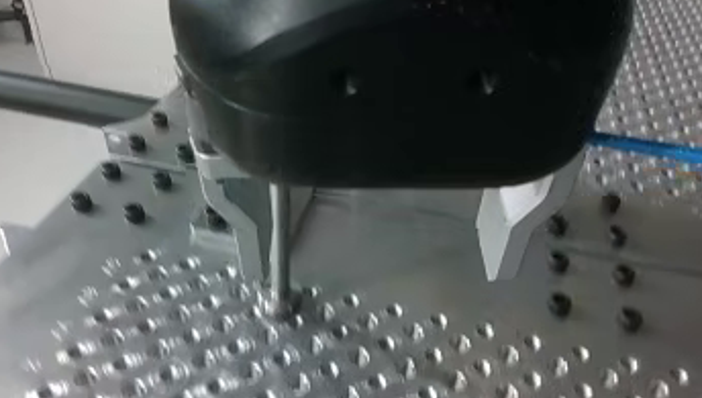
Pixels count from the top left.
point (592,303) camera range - 29.2 centimeters
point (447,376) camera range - 25.1 centimeters
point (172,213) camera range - 32.0 centimeters
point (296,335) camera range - 26.2 centimeters
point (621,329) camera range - 27.9 centimeters
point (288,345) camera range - 25.7 centimeters
